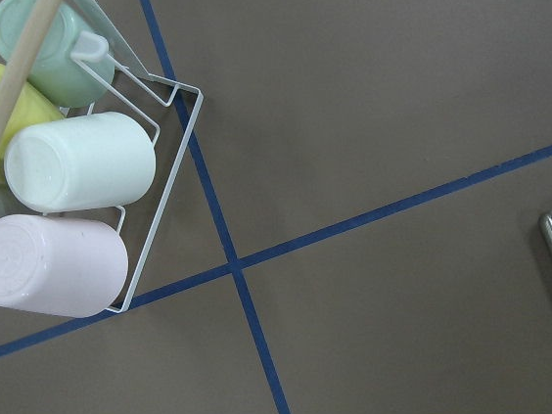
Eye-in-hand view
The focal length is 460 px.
(1) From where the camera sits, does the spot at pixel (58, 40) lie nearer than the spot at pixel (57, 349)? True or false?
Solution: true
(2) Estimate the distance that separates the spot at pixel (485, 159) and the spot at pixel (547, 184). In cm, please. Roughly is fine.
Solution: Just about 6 centimeters.
(3) How far from the spot at pixel (503, 213) is the spot at pixel (57, 349)? In cm, please. Roughly is fine.
Solution: My estimate is 44 centimeters.
(4) Which one's nearer, the spot at pixel (99, 204) or the spot at pixel (503, 213)?
Solution: Going with the spot at pixel (99, 204).
(5) depth of the spot at pixel (404, 206)
In cm, please. Roughly is fine.
Solution: It's roughly 43 centimeters from the lens.
(6) At what distance from the camera does the spot at pixel (485, 159) appear? In cm, please. Roughly is fine.
Solution: The camera is 43 centimeters from the spot at pixel (485, 159).
